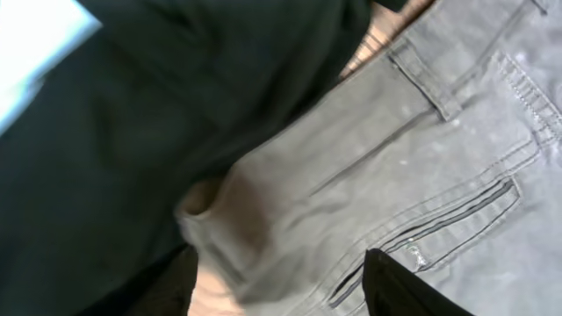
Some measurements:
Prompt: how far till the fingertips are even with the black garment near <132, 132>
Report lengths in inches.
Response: 2.3 inches

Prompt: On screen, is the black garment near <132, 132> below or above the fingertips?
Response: above

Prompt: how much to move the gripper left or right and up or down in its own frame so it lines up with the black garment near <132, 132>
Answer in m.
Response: 0.072 metres left, then 0.023 metres up

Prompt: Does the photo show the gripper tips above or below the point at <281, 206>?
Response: below

